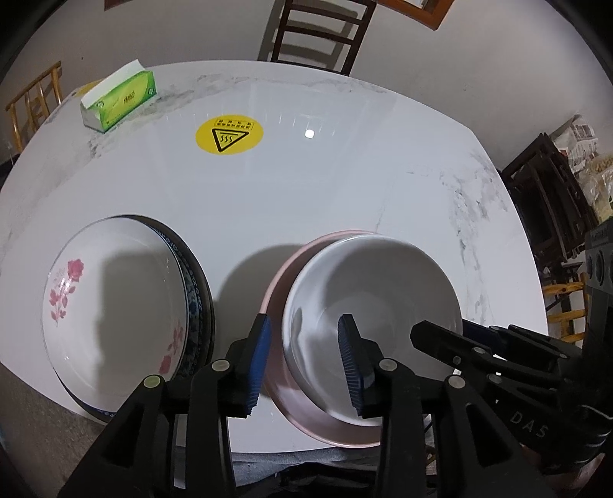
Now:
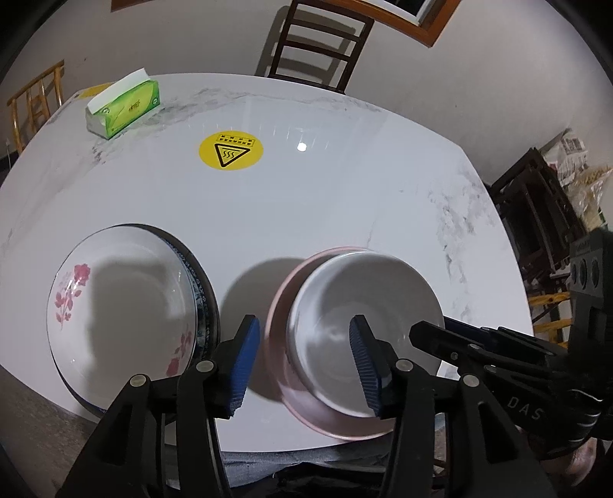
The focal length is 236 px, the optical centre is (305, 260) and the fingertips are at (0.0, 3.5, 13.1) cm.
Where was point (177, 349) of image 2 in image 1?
[169, 346]
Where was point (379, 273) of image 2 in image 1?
[388, 260]
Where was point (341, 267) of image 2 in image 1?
[345, 254]
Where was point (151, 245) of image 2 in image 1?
[143, 236]
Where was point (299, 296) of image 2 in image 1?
[296, 286]
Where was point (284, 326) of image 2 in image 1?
[281, 320]
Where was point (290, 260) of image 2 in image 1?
[289, 247]
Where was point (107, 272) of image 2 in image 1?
[101, 267]
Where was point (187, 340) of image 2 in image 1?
[179, 336]
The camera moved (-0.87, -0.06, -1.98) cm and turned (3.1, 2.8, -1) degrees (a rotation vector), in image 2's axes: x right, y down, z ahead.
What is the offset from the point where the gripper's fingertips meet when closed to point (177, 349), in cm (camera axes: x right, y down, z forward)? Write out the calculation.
In image 1: (169, 346)
Lens distortion: too large to triangulate
Depth by eye ≈ 16.8 cm
Right of the camera ≈ -10.9 cm
Down from the camera ≈ 7.6 cm
Offset = (right, down, depth) - fingertips = (-10.9, 7.6, 16.8) - (0.0, 3.5, 13.1) = (-10.9, 4.1, 3.7) cm
Between the fingers? no
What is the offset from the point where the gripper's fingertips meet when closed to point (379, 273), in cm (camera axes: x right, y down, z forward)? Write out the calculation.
In image 1: (388, 260)
Lens distortion: small
With the camera's turn undone = (388, 260) rotated by (-3.1, -2.8, 1) degrees = (375, 274)
Shift in x = 375 - 379 = -4 px, too small to triangulate
Depth by eye ≈ 17.0 cm
Right of the camera ≈ 5.6 cm
Down from the camera ≈ 1.0 cm
Offset = (right, down, depth) - fingertips = (5.6, 1.0, 17.0) - (0.0, 3.5, 13.1) = (5.6, -2.5, 3.9) cm
Between the fingers? no
